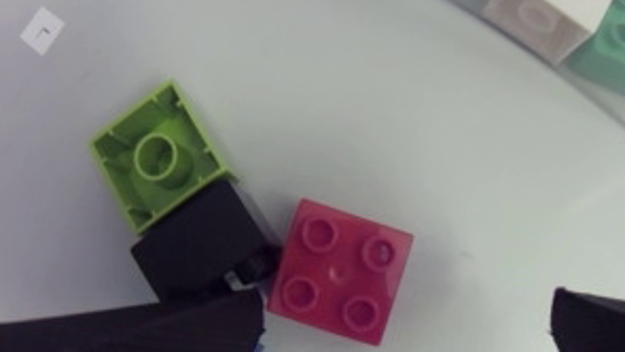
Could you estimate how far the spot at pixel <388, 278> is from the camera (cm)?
12.2 centimetres

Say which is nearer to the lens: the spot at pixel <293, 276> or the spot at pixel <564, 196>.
The spot at pixel <293, 276>

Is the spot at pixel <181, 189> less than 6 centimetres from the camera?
No

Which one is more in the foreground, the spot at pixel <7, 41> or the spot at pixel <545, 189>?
The spot at pixel <545, 189>

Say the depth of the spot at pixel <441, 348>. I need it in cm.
13.6 centimetres

